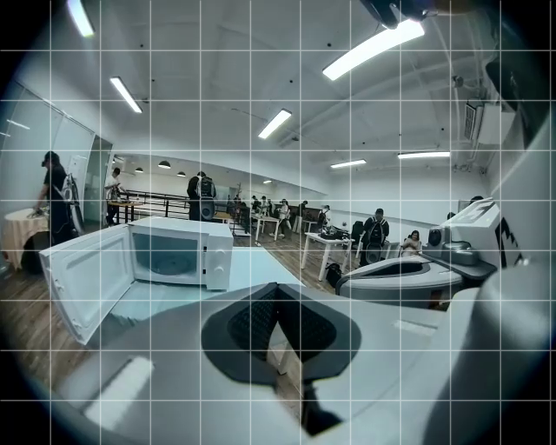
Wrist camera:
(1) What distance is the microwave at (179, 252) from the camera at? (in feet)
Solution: 1.5 feet.
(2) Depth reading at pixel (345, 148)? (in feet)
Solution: 11.7 feet.
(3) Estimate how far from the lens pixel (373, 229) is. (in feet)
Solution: 8.7 feet.
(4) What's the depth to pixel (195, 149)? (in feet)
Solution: 10.3 feet.
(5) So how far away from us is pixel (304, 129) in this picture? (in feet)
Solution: 10.6 feet.
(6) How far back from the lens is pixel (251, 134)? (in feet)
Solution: 12.2 feet.
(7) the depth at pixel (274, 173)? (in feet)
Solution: 14.5 feet.
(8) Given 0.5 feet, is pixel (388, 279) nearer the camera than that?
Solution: Yes.
